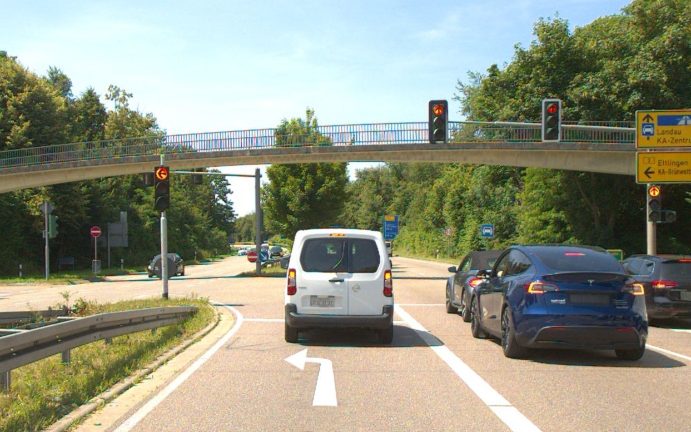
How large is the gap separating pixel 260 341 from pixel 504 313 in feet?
13.2

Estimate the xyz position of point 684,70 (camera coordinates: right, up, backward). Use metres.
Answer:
(16.90, 6.92, -46.27)

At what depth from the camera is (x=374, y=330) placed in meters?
14.7

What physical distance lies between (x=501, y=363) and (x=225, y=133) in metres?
36.2

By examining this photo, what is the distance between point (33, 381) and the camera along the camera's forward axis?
9208mm

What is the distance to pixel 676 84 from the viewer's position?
47909mm

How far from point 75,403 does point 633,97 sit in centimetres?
3986

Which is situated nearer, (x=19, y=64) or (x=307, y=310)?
(x=307, y=310)

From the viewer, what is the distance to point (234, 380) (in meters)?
10.2

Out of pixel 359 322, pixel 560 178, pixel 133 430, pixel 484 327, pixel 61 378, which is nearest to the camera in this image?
pixel 133 430

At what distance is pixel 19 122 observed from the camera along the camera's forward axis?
65.8 meters

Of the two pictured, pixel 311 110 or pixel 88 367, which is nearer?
pixel 88 367

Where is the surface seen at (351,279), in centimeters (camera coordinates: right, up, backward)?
(8, -97, -1424)

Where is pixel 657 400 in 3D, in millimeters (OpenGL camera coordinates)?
(3240, -1832, -9465)

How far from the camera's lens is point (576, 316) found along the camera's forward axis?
12217mm

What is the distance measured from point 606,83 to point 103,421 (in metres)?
42.7

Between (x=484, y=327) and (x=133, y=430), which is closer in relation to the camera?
(x=133, y=430)

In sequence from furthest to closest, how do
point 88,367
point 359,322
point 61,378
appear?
point 359,322, point 88,367, point 61,378

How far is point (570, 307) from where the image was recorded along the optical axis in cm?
1229

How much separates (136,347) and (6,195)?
53.5 m

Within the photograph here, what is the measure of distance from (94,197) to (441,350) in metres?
67.6

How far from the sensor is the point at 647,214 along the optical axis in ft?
173

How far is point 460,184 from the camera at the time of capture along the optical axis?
79.4 meters
